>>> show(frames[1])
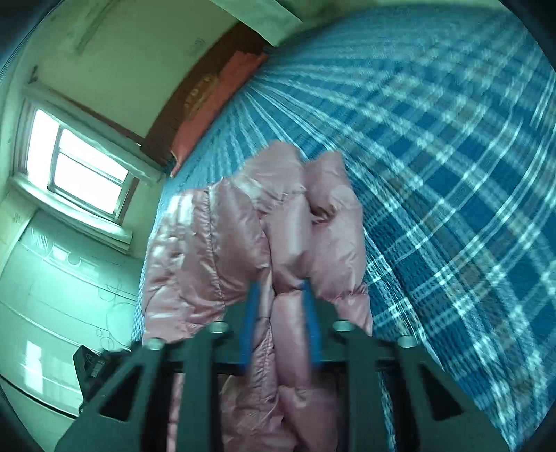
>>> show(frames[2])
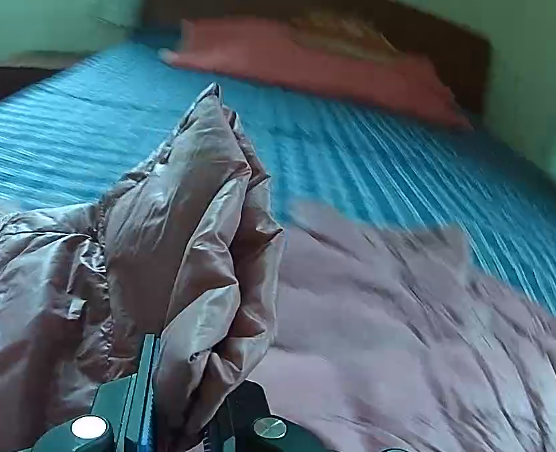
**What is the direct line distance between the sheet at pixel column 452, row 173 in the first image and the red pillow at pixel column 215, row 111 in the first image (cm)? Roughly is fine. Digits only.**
123

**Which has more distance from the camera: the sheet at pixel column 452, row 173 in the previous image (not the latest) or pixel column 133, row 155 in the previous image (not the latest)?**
pixel column 133, row 155 in the previous image (not the latest)

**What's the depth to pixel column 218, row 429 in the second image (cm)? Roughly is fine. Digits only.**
8

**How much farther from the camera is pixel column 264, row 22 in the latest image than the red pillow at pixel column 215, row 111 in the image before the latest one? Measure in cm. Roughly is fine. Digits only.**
39

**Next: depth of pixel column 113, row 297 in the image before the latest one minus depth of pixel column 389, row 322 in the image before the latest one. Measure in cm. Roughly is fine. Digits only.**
163

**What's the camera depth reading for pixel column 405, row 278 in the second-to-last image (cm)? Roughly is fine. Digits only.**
12

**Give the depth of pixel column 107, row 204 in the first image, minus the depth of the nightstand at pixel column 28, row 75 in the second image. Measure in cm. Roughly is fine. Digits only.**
54

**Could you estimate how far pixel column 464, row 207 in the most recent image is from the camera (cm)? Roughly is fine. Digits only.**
64

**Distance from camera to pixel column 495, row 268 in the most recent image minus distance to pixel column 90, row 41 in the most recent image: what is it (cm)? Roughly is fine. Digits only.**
-111

